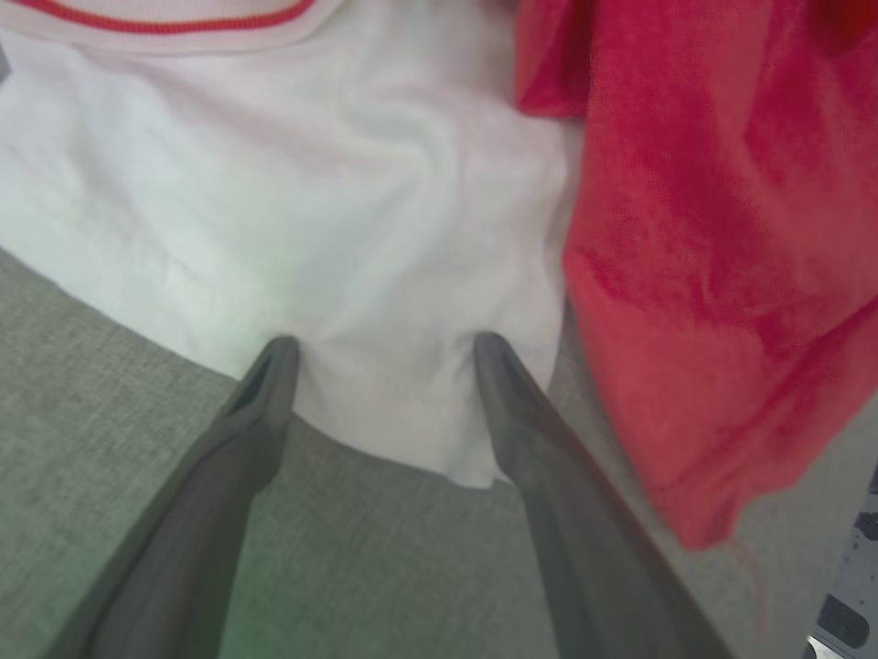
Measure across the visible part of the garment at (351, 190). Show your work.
Actual size ≈ 12.8 cm
Opposite edges: (25, 35), (564, 292)
Apparent size = sqrt((564 - 25)^2 + (292 - 35)^2) = 597 px
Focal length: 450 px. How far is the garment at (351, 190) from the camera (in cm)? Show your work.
Distance from the camera = focal length * actual size / apparent size = 450 * 12.8 / 597 = 9.6 cm
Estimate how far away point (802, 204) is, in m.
0.100
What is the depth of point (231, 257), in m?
0.089
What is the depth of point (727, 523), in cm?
9.6
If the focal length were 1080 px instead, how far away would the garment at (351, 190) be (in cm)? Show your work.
Distance from the camera = focal length * actual size / apparent size = 1080 * 12.8 / 597 = 23.2 cm
